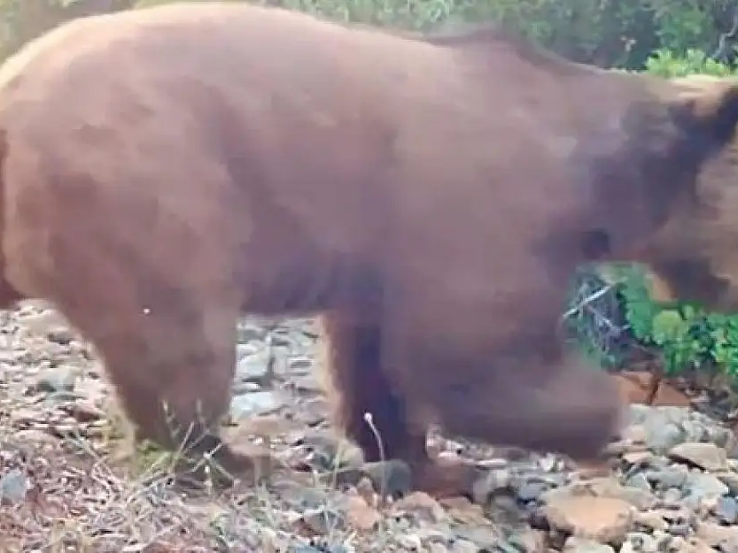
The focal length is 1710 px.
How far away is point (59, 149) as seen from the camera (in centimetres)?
350

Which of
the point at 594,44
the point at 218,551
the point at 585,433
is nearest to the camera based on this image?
the point at 218,551

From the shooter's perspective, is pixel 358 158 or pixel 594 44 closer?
pixel 358 158

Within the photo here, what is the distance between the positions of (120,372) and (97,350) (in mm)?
67

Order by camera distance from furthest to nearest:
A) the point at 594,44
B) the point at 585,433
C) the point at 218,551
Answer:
1. the point at 594,44
2. the point at 585,433
3. the point at 218,551

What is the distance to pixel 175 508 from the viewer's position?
141 inches

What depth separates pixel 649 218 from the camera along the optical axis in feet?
14.2

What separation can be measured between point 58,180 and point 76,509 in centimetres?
68

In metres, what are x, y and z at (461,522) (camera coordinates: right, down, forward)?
(0.23, 0.60, 4.17)

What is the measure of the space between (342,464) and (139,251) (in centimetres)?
106

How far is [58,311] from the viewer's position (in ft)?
12.1

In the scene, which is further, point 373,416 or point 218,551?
point 373,416

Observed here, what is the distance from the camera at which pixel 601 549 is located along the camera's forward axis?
13.4 ft

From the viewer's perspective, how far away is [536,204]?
13.1ft

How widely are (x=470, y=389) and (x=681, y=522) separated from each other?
78 centimetres

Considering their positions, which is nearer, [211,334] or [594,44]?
[211,334]

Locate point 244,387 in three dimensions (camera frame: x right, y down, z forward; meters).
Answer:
(-0.38, 0.34, 5.15)

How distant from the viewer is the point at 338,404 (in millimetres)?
4527

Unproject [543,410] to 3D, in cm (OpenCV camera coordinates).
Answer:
(42, 32, 409)

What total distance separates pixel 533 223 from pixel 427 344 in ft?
1.25

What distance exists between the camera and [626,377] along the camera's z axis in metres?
6.15

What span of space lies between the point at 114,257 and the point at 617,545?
1465 millimetres

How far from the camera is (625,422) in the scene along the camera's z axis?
4373mm
